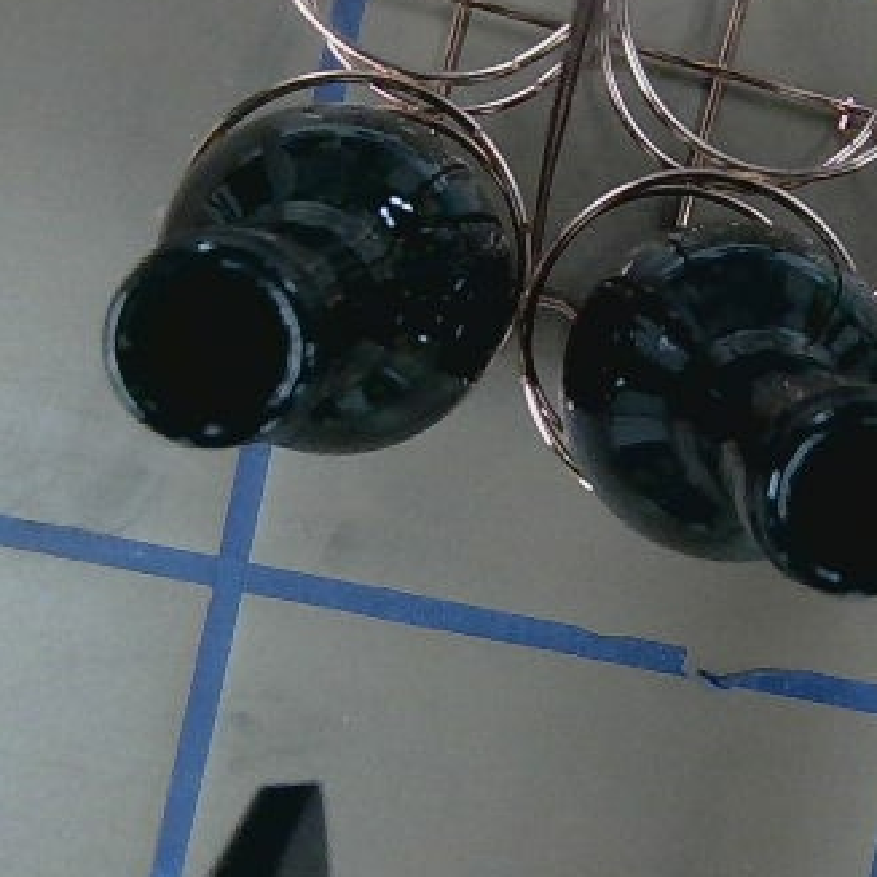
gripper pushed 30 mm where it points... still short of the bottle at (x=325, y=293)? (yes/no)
No
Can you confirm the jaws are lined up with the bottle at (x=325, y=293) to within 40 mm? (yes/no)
No
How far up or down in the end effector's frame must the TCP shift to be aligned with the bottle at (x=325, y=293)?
65 mm up
